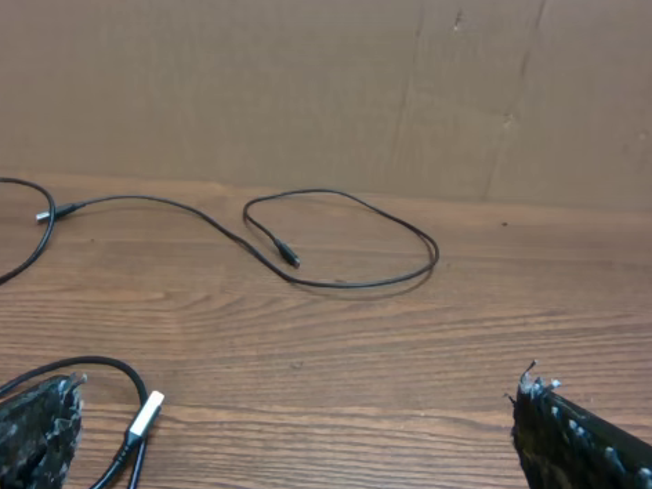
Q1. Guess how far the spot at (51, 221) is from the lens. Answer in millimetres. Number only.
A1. 456

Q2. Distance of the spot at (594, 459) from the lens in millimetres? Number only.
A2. 73

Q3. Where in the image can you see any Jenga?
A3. can't see any Jenga

